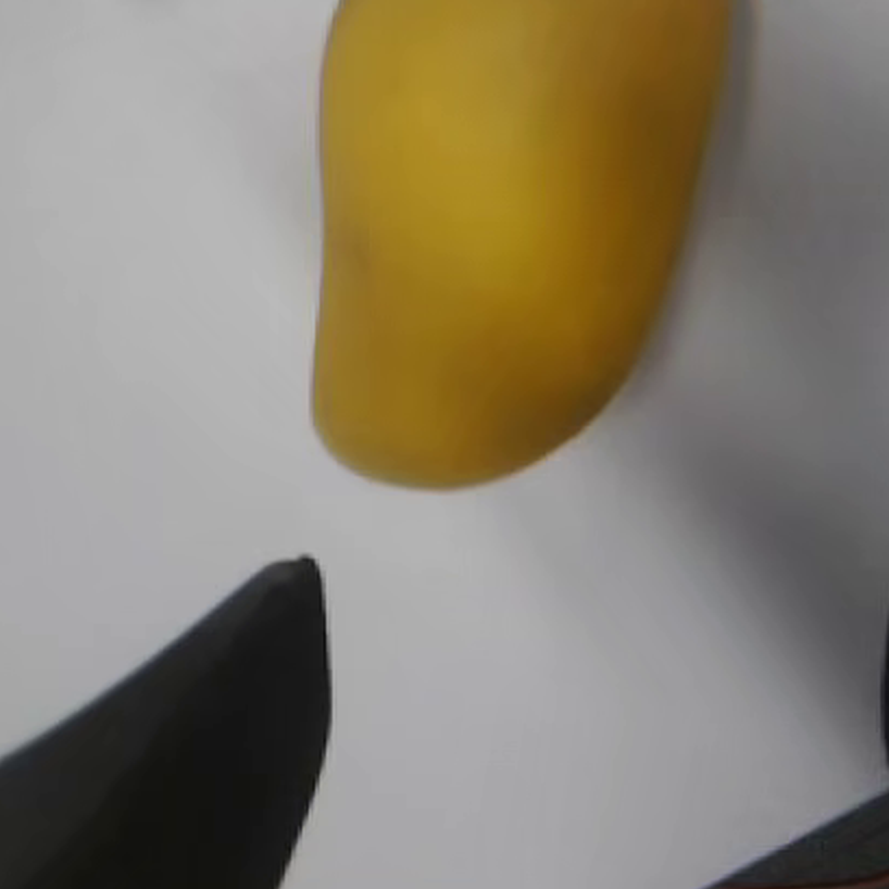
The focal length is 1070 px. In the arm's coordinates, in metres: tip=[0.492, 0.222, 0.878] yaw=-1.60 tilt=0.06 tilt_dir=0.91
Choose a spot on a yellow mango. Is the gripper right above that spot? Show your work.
Yellow mango: at (524, 59)
Spot straight below the gripper: (623, 356)
Offset right in the picture ≈ -0.014 m
Offset up in the picture ≈ 0.063 m
Picture right, in the arm's axes = (cos(yaw), sin(yaw)) = (cos(-1.60), sin(-1.60)) = (-0.029, -1.000)
Picture up, in the arm's axes = (-sin(yaw), cos(yaw)) = (1.000, -0.029)
Move = offset right × picture right + offset up × picture up = -0.014 × (-0.029, -1.000) + 0.063 × (1.000, -0.029) = (0.063, 0.012) m
New position = tip + move = (0.492, 0.222) + (0.063, 0.012) = (0.555, 0.234) m
Length of the move = √(0.063² + 0.012²) = 0.064 m
Lined up (within 0.02 m)? 0.064 ≥ 0.02, so no
